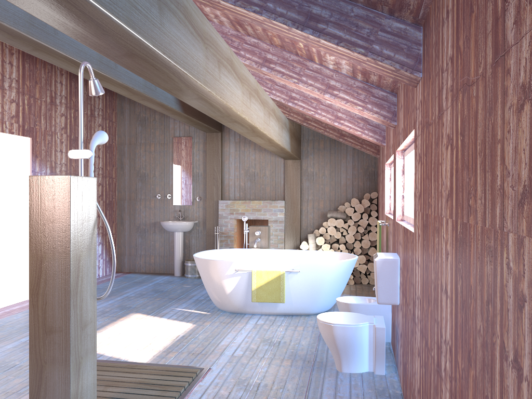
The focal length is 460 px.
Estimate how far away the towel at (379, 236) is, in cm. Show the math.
Opposite edges: (379, 220), (379, 252)
True span: about 34.3 cm
Span in the image = 252 - 220 = 32 px
Distance = focal length * true span / span in the image = 460 * 34.3 / 32 = 493.1 cm
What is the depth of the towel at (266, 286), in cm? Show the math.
Opposite edges: (251, 286), (285, 286)
True span: about 36.5 cm
Span in the image = 285 - 251 = 34 px
Distance = focal length * true span / span in the image = 460 * 36.5 / 34 = 493.8 cm
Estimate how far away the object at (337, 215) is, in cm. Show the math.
Opposite edges: (327, 215), (348, 218)
True span: about 33.8 cm
Span in the image = sqrt((348 - 327)^2 + (218 - 215)^2) = 21 px
Distance = focal length * true span / span in the image = 460 * 33.8 / 21 = 740.4 cm
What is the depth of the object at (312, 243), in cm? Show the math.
Opposite edges: (311, 233), (313, 250)
True span: about 26.8 cm
Span in the image = sqrt((313 - 311)^2 + (250 - 233)^2) = 17 px
Distance = focal length * true span / span in the image = 460 * 26.8 / 17 = 725.2 cm
